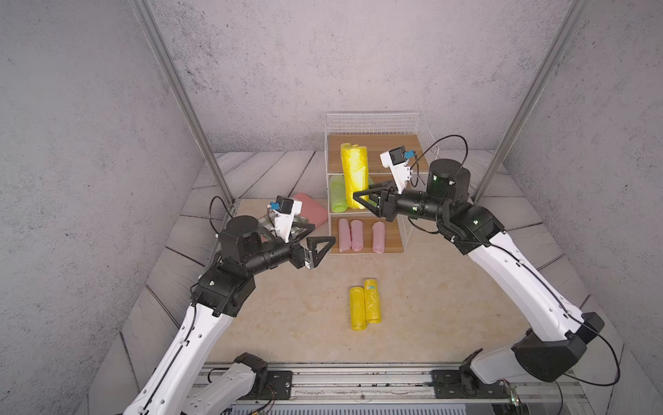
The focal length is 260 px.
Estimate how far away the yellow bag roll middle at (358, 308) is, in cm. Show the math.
Opposite edges: (357, 286), (359, 331)
Real size: about 14.1 cm
Size in the image = sqrt((359 - 357)^2 + (331 - 286)^2) = 45 px
Distance = focal length * real size / size in the image = 260 * 14.1 / 45 = 81.5 cm
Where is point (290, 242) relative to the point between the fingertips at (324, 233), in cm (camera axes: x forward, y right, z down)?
-8.6, -6.3, 1.4
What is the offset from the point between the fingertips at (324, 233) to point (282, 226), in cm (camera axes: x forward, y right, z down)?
-8.0, -8.2, -2.0
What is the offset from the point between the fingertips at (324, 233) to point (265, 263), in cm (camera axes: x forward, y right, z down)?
-9.9, -11.2, 5.4
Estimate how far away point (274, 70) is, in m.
0.85
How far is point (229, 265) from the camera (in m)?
0.48
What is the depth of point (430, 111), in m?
0.96
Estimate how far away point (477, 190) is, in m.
1.23
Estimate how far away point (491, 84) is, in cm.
88.7
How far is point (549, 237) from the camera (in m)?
0.85
